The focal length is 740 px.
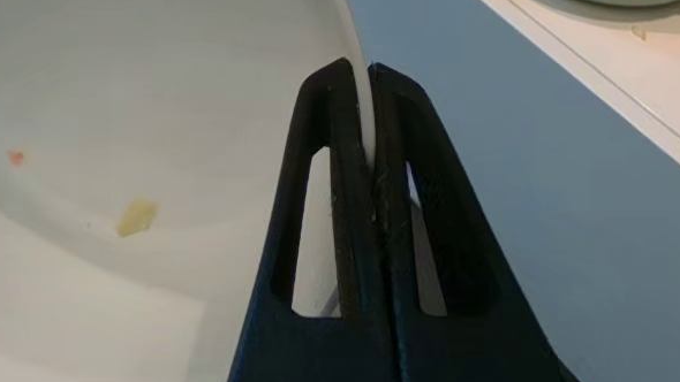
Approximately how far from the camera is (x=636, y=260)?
58.1cm

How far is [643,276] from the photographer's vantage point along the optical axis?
58.3cm

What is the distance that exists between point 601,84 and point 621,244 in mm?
130

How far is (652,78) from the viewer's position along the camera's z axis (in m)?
0.542

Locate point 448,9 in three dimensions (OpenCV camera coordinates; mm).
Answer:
(90, -153, 619)

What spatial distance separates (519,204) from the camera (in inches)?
26.62

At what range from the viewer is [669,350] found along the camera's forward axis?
1.983ft

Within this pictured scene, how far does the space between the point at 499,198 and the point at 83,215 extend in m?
0.559

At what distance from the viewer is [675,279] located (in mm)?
556

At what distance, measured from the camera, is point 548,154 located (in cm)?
60.8

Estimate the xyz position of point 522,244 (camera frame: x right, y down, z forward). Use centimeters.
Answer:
(16.6, 4.8, 70.1)

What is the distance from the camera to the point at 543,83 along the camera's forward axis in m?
0.568
